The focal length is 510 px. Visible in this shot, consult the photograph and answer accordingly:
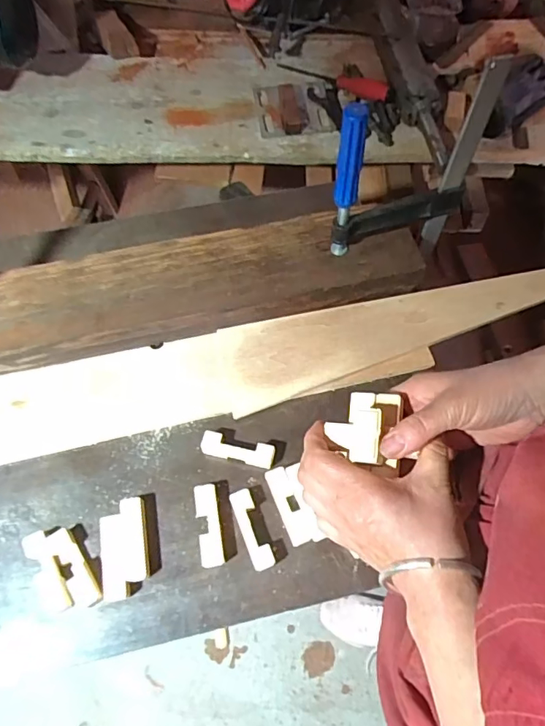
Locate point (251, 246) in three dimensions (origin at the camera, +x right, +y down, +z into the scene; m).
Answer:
(-0.025, -0.142, 0.619)

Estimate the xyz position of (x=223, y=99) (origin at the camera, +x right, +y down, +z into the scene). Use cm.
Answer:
(-9.4, -50.8, 98.0)

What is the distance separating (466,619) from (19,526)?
433 millimetres

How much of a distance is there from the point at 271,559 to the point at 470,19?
3.550ft

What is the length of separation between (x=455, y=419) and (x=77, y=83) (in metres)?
0.982

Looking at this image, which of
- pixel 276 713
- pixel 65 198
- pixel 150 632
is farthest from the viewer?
pixel 65 198

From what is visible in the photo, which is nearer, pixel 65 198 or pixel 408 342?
pixel 408 342

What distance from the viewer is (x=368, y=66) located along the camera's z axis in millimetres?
1022

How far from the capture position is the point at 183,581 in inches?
19.61

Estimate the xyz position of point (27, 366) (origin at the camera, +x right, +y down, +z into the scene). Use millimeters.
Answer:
(-281, 4, 583)

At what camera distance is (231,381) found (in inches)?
22.93

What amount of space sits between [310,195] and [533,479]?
588 millimetres

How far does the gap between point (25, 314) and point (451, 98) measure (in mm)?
843

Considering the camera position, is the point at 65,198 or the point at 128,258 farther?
the point at 65,198

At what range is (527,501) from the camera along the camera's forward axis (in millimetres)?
230

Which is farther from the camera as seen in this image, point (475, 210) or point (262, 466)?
point (475, 210)

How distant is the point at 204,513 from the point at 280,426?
13.0cm

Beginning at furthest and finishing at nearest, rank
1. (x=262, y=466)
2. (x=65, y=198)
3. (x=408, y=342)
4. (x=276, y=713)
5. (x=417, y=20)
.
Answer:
(x=65, y=198)
(x=276, y=713)
(x=417, y=20)
(x=408, y=342)
(x=262, y=466)

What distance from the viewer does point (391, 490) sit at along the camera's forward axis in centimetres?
36.5

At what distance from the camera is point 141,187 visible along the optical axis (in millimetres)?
1672

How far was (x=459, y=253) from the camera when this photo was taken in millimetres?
1575

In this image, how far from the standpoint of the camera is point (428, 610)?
0.330 meters

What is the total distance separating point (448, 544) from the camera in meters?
0.344
